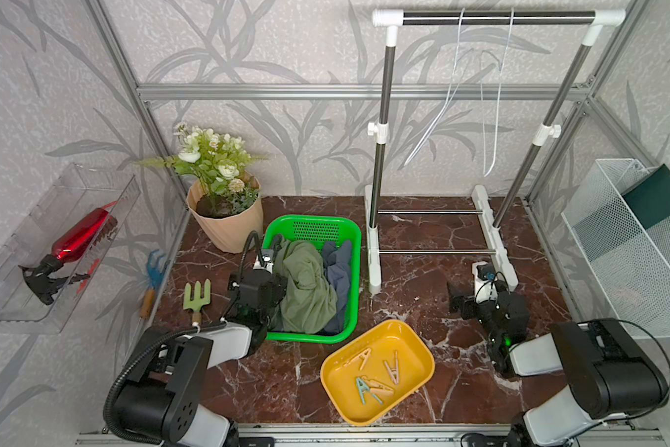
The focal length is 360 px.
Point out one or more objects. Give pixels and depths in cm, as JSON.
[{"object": "white flower plant pot", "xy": [224, 193], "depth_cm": 99.5}, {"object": "red spray bottle", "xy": [85, 235], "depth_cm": 67.8}, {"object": "yellow plastic tray", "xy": [378, 367], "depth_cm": 86.4}]
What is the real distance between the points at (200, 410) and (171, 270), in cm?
60.5
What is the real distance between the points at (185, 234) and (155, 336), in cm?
72.0
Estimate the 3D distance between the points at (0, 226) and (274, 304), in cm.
52.2
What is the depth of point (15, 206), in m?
0.635
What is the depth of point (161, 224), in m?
1.142
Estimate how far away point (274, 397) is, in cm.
83.1
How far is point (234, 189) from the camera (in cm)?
99.8
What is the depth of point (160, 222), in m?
1.135
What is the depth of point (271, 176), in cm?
120.8
